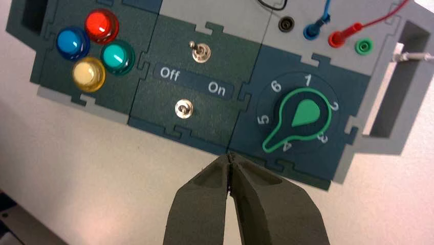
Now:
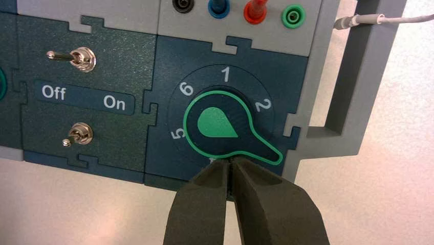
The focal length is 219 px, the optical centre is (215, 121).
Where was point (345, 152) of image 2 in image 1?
[391, 151]
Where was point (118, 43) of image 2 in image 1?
[230, 45]
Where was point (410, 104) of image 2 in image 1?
[431, 133]
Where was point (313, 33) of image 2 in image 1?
[376, 60]
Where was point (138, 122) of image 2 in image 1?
[232, 106]
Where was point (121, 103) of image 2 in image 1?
[222, 90]
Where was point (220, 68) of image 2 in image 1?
[304, 75]
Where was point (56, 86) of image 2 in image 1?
[173, 69]
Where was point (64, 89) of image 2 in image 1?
[178, 72]
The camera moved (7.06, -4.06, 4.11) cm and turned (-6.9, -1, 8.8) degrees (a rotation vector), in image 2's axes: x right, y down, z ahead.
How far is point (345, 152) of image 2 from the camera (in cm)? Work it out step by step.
Same point in image 1: (391, 151)
Lens distortion: small
With the camera's turn undone = (391, 151) rotated by (6.9, 1, -8.8) degrees = (398, 97)
Disparity in y = 97 - 152 = -55 px
Pixels from centre = 97 - 121 = -24 px
Depth = (focal length × move down - pixels from centre × move ahead) / disparity = (219 × (-4.06) - (-24) × 4.11) / (-55) = (-889.14 - (-98.64)) / (-55) = -790.5 / (-55) = 14.4 cm
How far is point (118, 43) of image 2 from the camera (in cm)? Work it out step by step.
Same point in image 1: (230, 45)
Lens distortion: small
With the camera's turn undone = (230, 45) rotated by (6.9, 1, -8.8) degrees = (220, 12)
Disparity in x = 220 - 118 = 102 px
Pixels from centre = 220 - 215 = 5 px
Depth = (focal length × move right - pixels from centre × move ahead) / disparity = (219 × 7.06 - 5 × 4.11) / 102 = (1546.14 - 20.55) / 102 = 1525.59 / 102 = 15.0 cm
